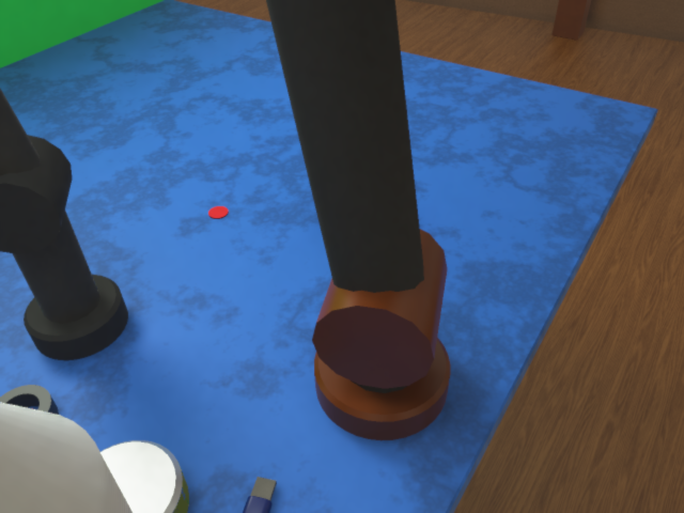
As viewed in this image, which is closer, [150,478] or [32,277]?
[150,478]

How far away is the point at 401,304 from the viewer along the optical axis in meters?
0.414

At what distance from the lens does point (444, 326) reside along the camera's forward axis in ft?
1.939

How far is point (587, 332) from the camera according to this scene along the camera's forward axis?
1673mm

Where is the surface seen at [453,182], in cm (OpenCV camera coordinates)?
(14.4, -9.6, 77.7)

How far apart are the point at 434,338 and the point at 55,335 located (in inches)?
13.72

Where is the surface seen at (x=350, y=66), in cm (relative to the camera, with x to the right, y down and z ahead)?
(0.4, -10.0, 31.6)

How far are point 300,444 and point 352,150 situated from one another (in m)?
0.267

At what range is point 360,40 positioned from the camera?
309mm

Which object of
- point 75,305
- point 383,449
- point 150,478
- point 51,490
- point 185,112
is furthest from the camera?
point 185,112

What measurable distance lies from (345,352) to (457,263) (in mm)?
256

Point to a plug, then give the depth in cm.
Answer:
[261, 496], 45.5 cm

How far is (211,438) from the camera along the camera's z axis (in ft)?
1.653

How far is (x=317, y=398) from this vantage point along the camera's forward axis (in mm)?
524

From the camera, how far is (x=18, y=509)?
0.637 ft

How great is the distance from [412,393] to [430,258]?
0.115 meters

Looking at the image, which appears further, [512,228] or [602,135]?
[602,135]

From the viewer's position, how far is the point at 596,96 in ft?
3.092
